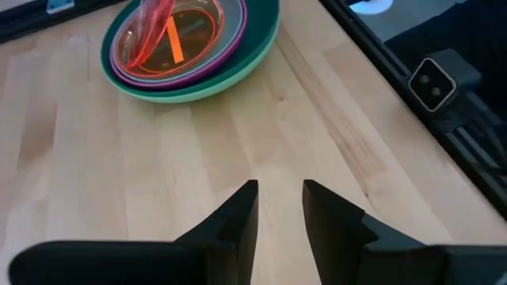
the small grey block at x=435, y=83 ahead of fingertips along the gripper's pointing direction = 16 cm
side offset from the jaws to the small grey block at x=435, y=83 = 16 cm to the right
